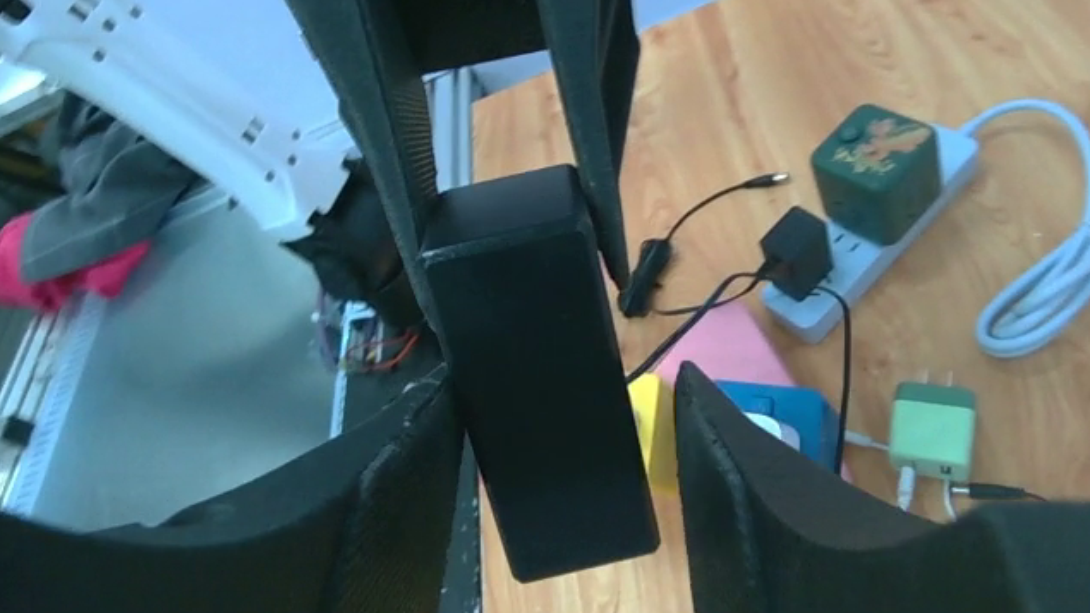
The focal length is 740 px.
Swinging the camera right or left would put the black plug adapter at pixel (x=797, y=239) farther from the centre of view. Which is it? left
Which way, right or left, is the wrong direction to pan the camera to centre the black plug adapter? left
